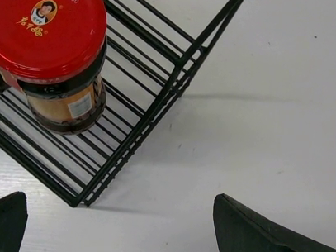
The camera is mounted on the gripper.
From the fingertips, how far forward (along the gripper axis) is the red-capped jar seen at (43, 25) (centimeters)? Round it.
about 8 centimeters
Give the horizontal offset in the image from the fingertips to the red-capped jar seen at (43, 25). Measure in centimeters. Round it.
4 centimeters left
